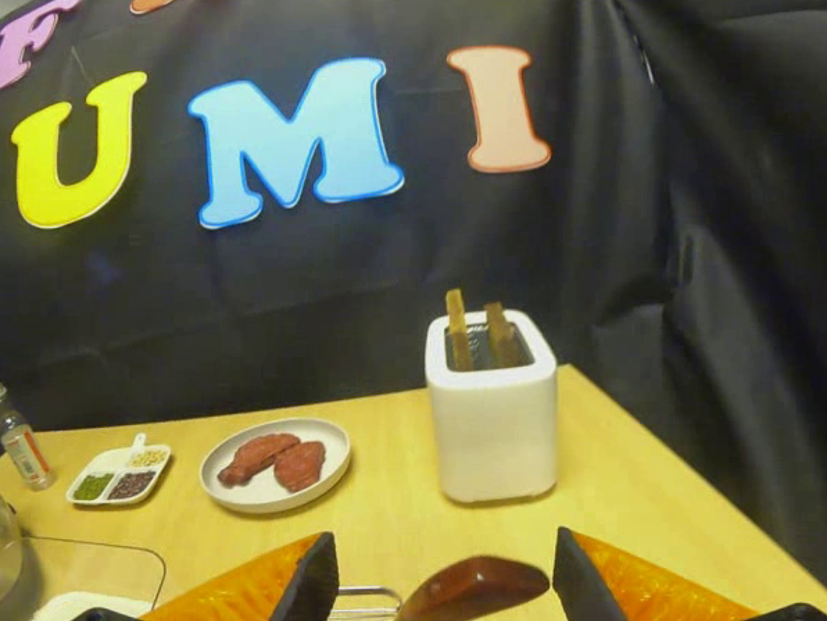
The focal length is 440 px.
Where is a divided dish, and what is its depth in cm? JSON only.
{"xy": [118, 479], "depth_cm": 49.2}
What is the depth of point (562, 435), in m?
0.518
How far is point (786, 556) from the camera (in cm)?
25.7
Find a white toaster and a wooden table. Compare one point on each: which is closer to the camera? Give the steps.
White toaster: pixel (493, 409), depth ≈ 36.5 cm
Wooden table: pixel (702, 539), depth ≈ 31.1 cm
Compare the depths: 31.1 < 36.5
Closer: wooden table
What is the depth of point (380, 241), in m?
0.731
